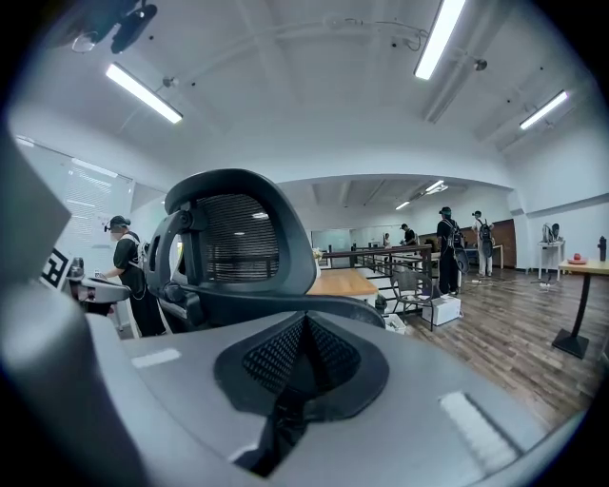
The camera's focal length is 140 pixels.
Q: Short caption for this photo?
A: Fisheye view of a busy indoor workspace
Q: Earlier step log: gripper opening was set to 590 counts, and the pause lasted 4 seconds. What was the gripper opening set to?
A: The gripper opening was set to 590 counts.
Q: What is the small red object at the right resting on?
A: The small red object is on the tall wooden-topped table.
Q: If I drew a straight line from the point at 412,176 to the desk at 347,282, how long would it be? Roughly is fine. Answer in a sentence.
A: The real-world distance between the point at 412,176 and the desk at 347,282 is approximately 2.1 m.
Q: What is the depth value of the desk at 347,282? Roughly is fine. Answer in a sentence.
A: From the viewpoint of this photo, the desk at 347,282 is 1.2 m away.
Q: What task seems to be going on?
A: People working at stations wearing backpack-like gear
